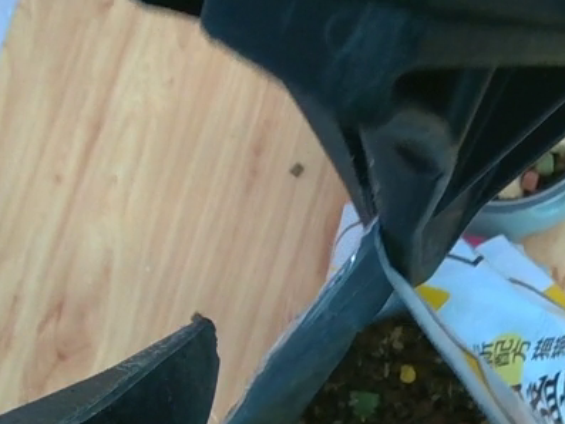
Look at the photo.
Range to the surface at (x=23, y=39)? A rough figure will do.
58 cm
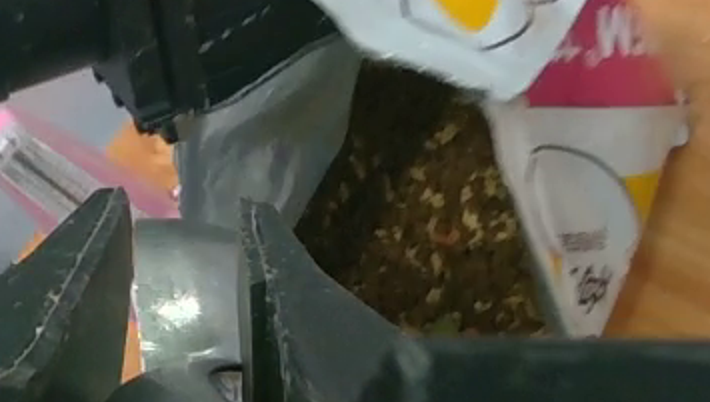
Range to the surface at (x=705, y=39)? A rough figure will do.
54 cm
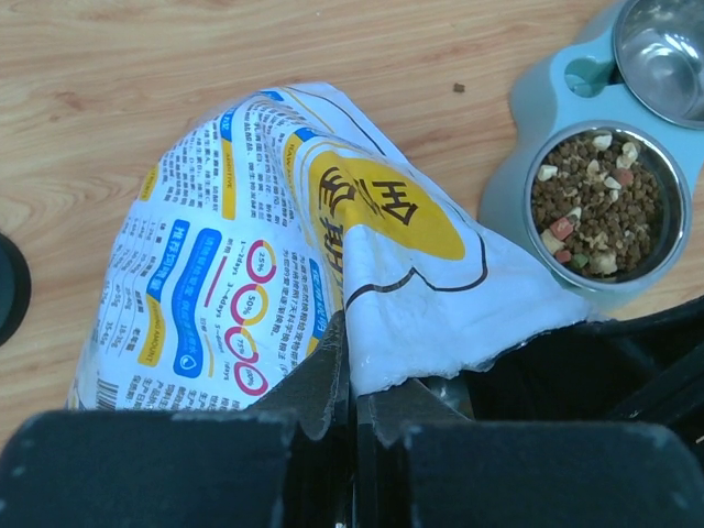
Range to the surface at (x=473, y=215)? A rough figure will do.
41 cm
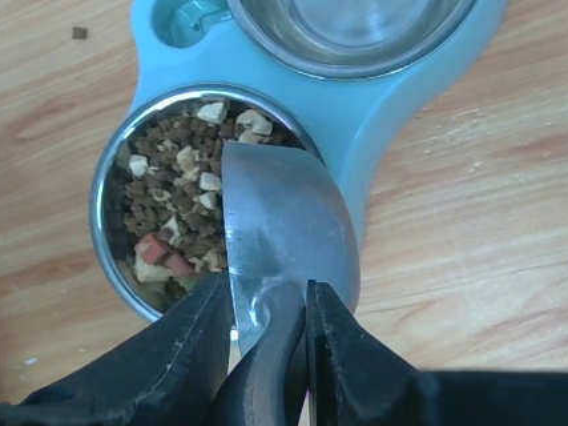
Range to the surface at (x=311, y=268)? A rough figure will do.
16 cm
